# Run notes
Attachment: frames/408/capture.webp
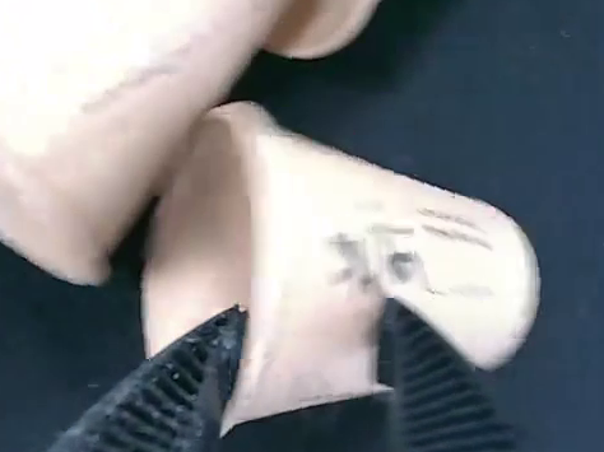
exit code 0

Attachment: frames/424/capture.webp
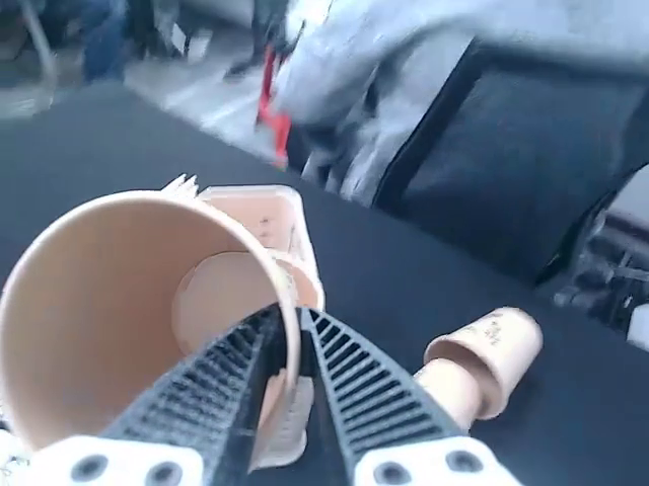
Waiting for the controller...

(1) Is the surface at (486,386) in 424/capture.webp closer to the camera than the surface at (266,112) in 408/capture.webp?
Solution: no
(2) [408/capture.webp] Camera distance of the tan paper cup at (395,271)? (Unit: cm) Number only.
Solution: 14.1
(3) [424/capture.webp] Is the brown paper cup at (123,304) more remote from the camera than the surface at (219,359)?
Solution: yes
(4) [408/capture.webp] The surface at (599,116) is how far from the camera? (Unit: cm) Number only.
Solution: 23.3
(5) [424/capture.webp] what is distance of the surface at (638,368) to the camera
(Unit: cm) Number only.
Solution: 43.2
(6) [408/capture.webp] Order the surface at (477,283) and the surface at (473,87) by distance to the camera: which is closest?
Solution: surface at (477,283)
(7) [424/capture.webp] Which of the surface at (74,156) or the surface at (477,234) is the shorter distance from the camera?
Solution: surface at (74,156)
